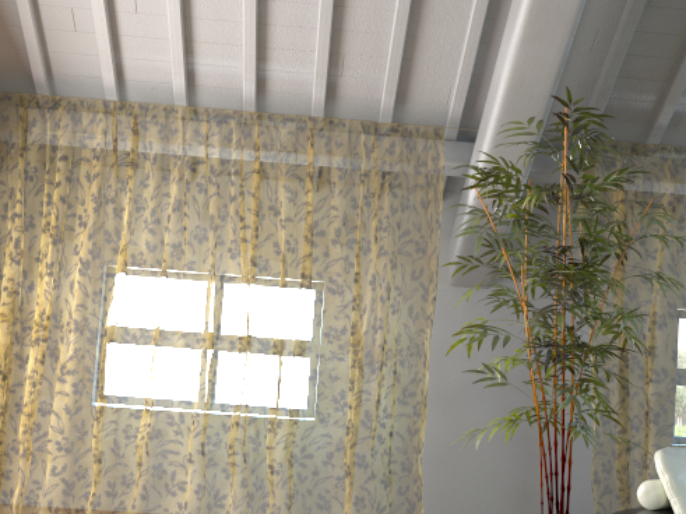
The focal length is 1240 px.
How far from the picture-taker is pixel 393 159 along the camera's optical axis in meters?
14.1

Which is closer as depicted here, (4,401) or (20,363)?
(20,363)

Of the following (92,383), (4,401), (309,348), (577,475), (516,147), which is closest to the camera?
(516,147)

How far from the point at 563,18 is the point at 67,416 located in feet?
35.4

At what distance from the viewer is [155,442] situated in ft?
49.3

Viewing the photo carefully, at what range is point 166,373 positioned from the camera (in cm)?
1521

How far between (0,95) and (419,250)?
618cm

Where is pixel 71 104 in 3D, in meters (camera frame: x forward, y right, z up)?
(16.11, -3.51, 1.99)

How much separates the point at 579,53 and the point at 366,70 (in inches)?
49.9

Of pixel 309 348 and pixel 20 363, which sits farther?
pixel 20 363

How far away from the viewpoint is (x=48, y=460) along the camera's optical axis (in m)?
14.2

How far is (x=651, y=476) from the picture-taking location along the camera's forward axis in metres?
12.5

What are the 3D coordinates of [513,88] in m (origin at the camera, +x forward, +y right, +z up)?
(6.65, 0.92, 0.91)

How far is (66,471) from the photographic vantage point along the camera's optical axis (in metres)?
15.3

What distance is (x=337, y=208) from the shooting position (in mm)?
14622

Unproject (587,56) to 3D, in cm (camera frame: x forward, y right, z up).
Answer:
(726, 144, 118)

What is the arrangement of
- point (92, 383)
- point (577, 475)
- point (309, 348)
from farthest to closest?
1. point (92, 383)
2. point (309, 348)
3. point (577, 475)

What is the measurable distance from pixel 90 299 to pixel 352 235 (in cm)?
356

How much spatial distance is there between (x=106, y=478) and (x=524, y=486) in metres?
7.80

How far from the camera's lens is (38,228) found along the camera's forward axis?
53.4 feet

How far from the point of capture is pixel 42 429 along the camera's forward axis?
51.5ft

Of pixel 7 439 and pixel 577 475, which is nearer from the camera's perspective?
pixel 577 475

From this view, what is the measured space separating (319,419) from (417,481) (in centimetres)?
150
